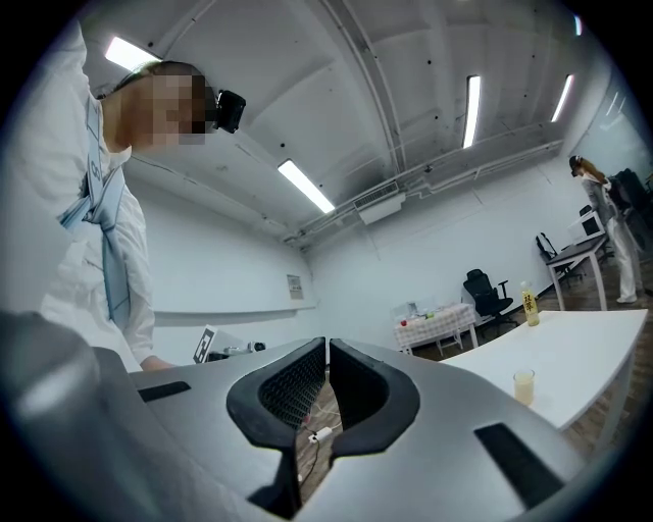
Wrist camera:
- Which sits in front relative to the camera, the spot at pixel (322, 166) or the spot at pixel (224, 153)?
- the spot at pixel (224, 153)
- The spot at pixel (430, 347) vs the spot at pixel (214, 196): is the first one farther from the camera? (Y/N)
- Y
- I need to know: is the spot at pixel (308, 211) over 2 m from the camera? (Y/N)
- Y
- What's the depth to the spot at pixel (457, 200)?
- around 2.57 m
- How far is the spot at pixel (435, 244) from where the picture was taken?
- around 2.67 m
- What distance is there between the spot at pixel (214, 196) and the spot at pixel (457, 200)?
- around 4.47 m
